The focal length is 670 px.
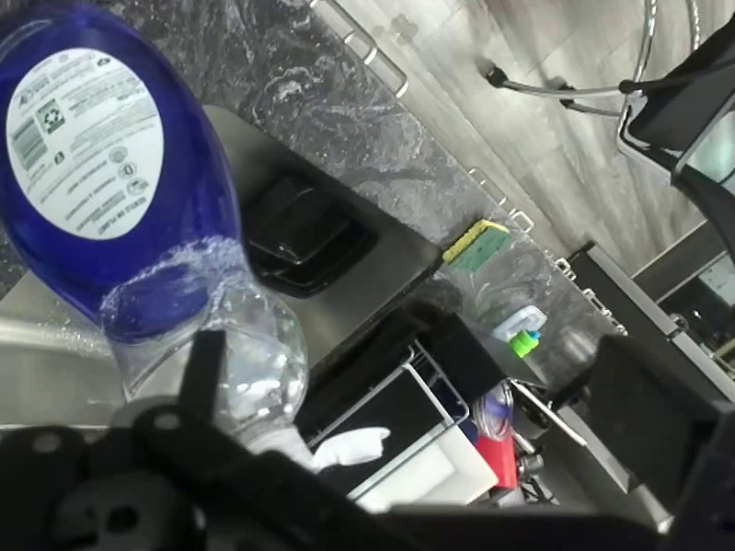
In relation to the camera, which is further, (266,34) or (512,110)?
(512,110)

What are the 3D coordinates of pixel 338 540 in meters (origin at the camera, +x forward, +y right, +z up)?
(0.082, -0.004, -0.032)

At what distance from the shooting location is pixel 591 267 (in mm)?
4375

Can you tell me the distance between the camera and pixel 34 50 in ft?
1.020

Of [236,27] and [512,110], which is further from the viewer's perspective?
[512,110]

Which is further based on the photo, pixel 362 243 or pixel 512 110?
pixel 512 110

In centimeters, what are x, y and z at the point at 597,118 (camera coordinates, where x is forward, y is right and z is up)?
(305.8, 98.3, 68.1)

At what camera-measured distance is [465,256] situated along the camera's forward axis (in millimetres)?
883

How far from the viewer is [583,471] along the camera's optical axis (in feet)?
7.246

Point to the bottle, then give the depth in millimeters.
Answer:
[115,180], 271 millimeters

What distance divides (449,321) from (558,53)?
71.66 inches

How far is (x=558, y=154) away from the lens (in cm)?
314.2

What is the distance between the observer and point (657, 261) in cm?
585.0

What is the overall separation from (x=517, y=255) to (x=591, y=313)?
0.665 m

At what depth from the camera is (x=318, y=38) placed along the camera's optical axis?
0.458 metres

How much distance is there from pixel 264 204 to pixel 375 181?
0.234 m

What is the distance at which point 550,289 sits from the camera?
49.55 inches

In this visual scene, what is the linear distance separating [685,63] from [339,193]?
5.577 feet
